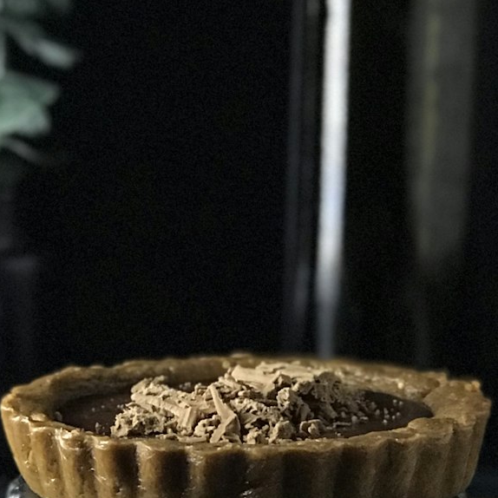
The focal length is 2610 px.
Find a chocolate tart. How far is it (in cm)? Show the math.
Pixel: (232, 468)
Edge pixels: (10, 445), (478, 455)
Size in the image = √((478 − 10)² + (455 − 445)²) = 468 px
True size ≈ 10.0 cm
Depth = focal length × true size / size in the image = 2610 × 10.0 / 468 = 55.8 cm
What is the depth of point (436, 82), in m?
0.77
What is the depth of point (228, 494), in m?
0.55
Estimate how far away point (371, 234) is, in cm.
77.1
